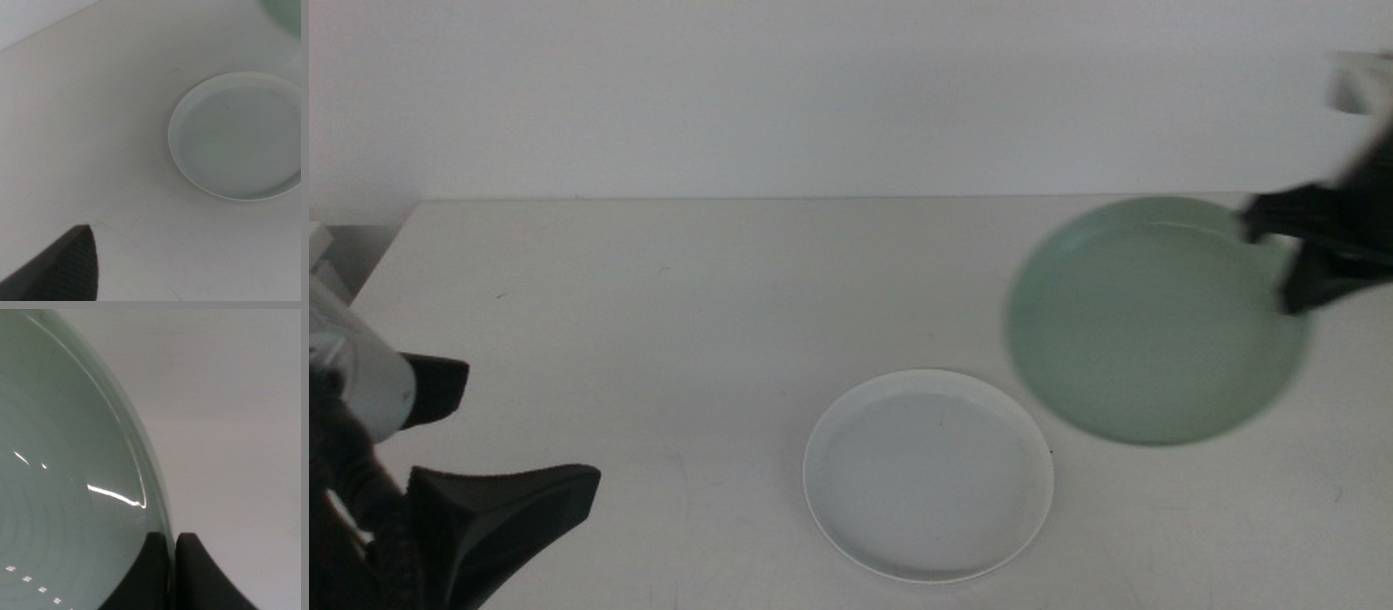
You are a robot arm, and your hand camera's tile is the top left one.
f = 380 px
Compute the distance along the gripper's forward axis from the finger tips to the white bowl seen at x=247, y=136. A rough figure will do.
Approximately 34cm.

am i left of the white bowl seen at x=247, y=136
yes

